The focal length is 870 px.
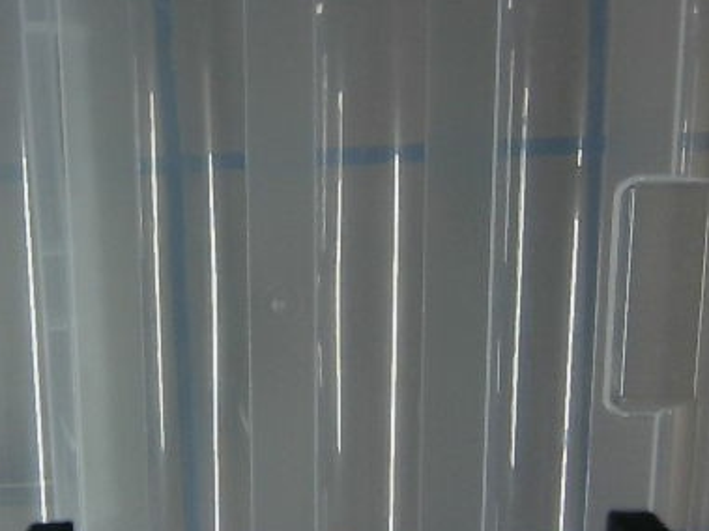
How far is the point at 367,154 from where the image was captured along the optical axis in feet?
1.578

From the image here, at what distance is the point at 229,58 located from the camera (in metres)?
0.460

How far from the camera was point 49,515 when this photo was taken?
489mm

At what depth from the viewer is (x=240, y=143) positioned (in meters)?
0.470

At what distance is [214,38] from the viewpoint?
45.6 centimetres

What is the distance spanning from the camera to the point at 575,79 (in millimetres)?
488

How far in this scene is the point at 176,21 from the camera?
0.451m
